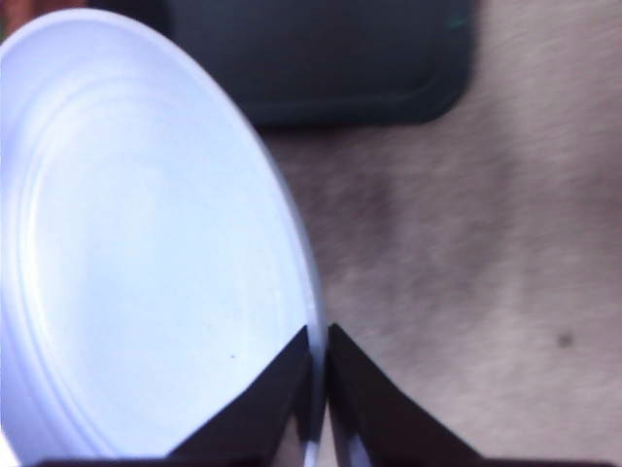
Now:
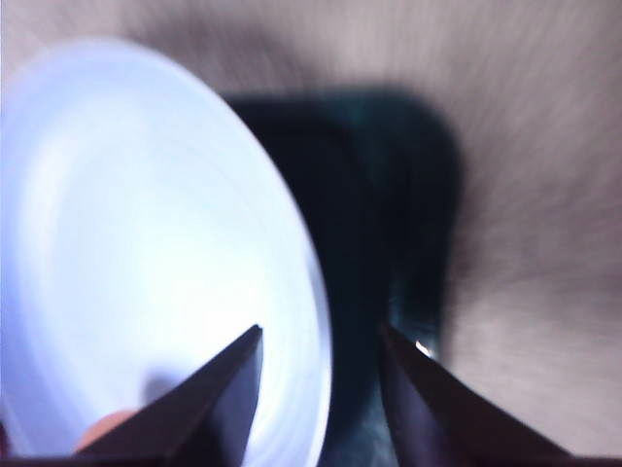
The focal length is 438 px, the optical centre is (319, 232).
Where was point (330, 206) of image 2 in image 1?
out of view
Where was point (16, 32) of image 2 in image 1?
out of view
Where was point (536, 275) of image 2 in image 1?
out of view
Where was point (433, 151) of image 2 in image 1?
out of view
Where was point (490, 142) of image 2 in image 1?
out of view
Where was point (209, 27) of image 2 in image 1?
out of view
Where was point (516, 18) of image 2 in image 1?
out of view
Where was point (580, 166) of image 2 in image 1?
out of view
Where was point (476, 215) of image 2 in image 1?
out of view
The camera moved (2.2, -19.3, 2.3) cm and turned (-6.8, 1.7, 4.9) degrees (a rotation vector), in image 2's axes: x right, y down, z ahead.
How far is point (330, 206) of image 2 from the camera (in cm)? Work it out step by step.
Same point in image 1: out of view, so can't triangulate
Depth ≈ 14.9 cm
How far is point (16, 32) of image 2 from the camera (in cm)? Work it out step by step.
Same point in image 1: out of view, so can't triangulate
Depth ≈ 22.7 cm
